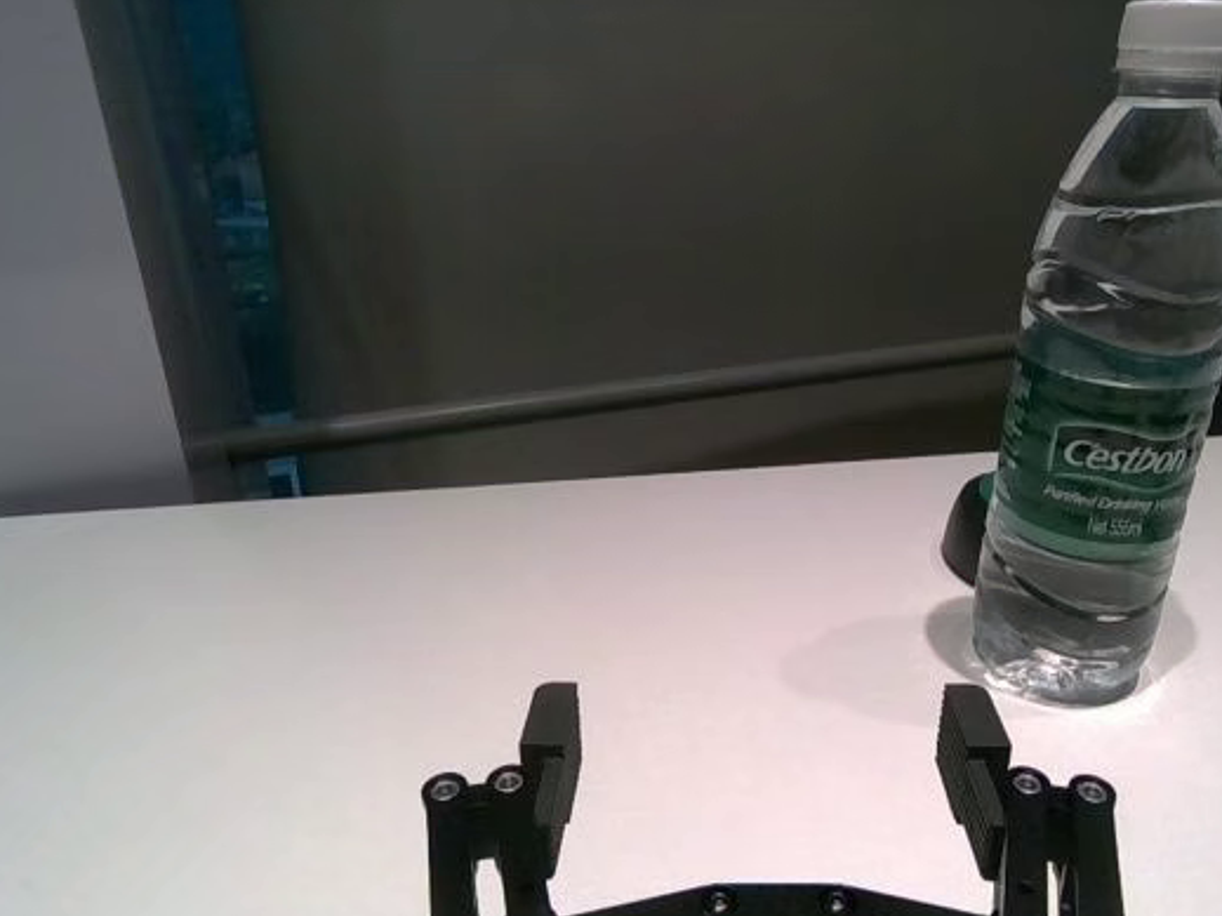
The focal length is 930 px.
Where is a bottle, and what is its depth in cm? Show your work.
Position in the image: (1136, 274)
Opposite edges: (1062, 703), (1182, 0)
Size in pixels = sqrt((1182 - 1062)^2 + (703 - 0)^2) = 713 px
Real size: about 22.6 cm
Distance from the camera = focal length * real size / size in pixels = 930 * 22.6 / 713 = 29.5 cm
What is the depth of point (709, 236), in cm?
91.5
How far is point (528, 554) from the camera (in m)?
0.431
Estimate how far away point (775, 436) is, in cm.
103.8
